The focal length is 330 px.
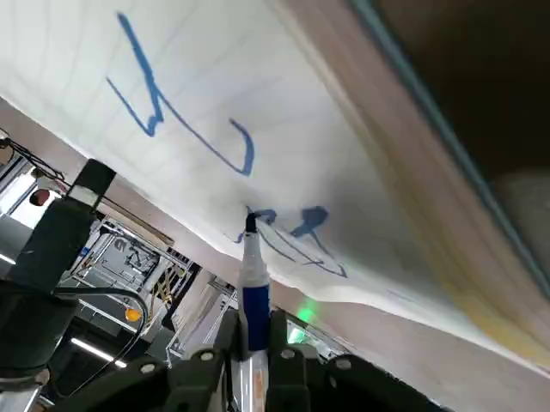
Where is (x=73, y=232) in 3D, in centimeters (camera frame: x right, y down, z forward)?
(-13.2, 1.6, 21.5)

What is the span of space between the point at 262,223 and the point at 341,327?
1.057 feet

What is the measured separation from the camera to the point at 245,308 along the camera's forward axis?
13.7cm

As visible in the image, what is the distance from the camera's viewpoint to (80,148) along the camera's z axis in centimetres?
22.8

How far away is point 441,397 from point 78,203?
0.529 metres

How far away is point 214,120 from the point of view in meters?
0.075

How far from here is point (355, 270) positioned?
0.124m

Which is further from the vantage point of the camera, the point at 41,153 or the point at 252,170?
the point at 41,153

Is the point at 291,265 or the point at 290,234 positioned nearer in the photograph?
the point at 290,234

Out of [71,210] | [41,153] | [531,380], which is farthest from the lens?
[41,153]

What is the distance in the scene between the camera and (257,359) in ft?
0.457

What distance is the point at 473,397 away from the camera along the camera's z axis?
0.323m

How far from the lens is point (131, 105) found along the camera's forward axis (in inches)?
3.61

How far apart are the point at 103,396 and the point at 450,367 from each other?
245mm

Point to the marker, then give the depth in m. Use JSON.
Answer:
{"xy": [251, 284], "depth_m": 0.137}

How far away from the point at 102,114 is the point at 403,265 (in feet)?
0.360

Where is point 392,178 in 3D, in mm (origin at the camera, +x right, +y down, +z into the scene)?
(22, -6, 64)

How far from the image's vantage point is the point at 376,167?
0.206ft
